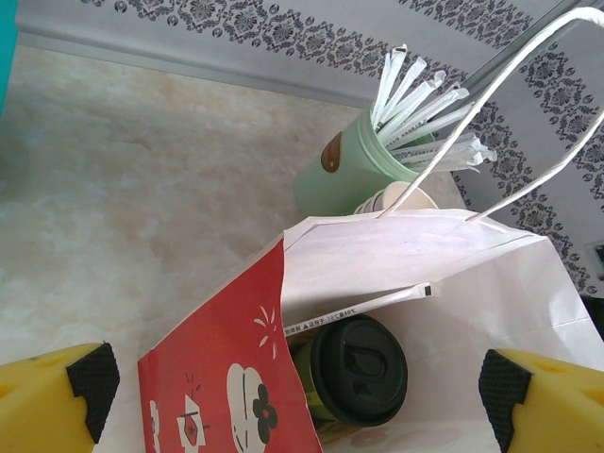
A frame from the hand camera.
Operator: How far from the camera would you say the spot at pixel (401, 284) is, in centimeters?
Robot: Depth: 30.5 cm.
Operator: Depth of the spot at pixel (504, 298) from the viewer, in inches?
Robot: Approximately 10.4 in.
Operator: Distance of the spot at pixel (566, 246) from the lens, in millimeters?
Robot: Maybe 660 mm.
